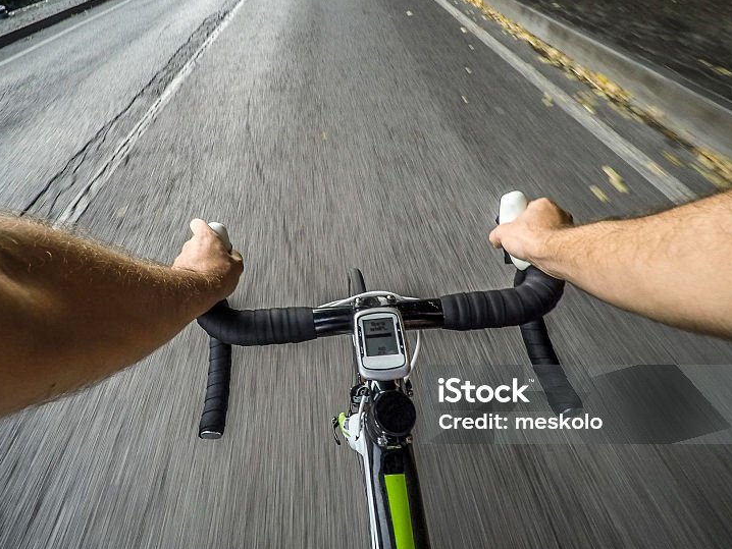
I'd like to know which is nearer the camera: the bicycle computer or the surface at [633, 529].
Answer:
The bicycle computer.
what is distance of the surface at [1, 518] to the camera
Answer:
0.837 metres.
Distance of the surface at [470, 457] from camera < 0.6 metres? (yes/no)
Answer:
No.
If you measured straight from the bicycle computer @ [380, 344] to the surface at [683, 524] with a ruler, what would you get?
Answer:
0.562 metres.
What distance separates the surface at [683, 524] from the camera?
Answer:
0.749 metres.
